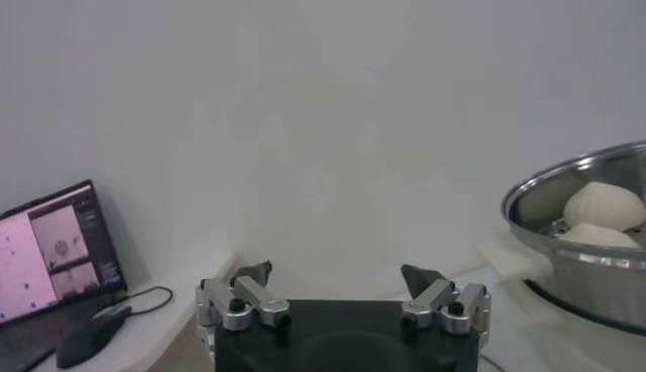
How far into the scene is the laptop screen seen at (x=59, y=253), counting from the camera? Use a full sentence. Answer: From where the picture was taken, the laptop screen seen at (x=59, y=253) is about 29.0 inches away.
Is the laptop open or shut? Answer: Open, with its screen on
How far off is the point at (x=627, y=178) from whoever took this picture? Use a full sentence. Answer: The estimated depth of the point at (x=627, y=178) from the camera is 16.7 inches.
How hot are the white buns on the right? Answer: I can't tell how hot the buns are from the photo.
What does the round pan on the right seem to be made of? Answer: It seems to be made of shiny metal, perhaps stainless steel.
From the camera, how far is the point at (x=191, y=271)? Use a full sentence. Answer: The image puts the point at (x=191, y=271) at a depth of 27.5 inches.
